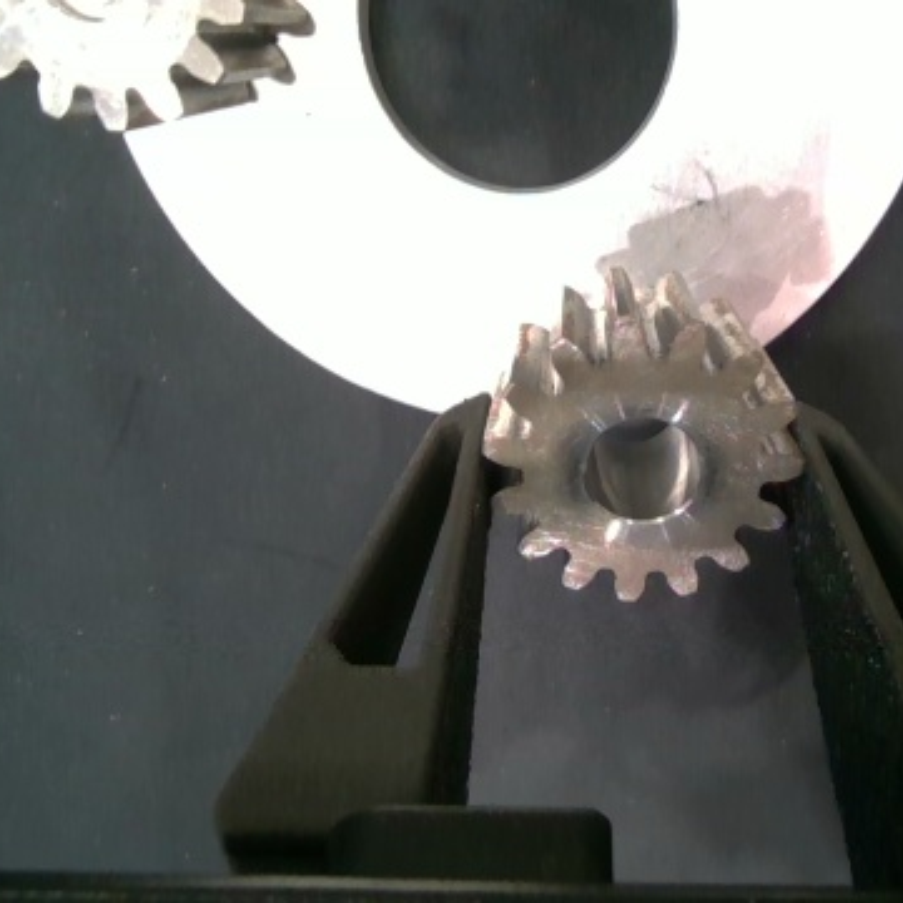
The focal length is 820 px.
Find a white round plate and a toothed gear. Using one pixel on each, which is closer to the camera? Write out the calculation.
White round plate: at (390, 262), depth ≈ 14.6 cm
Toothed gear: at (668, 490), depth ≈ 11.5 cm
Comparison: 11.5 < 14.6
Closer: toothed gear
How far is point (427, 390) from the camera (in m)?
0.156
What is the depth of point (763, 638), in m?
0.193
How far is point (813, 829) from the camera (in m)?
0.222
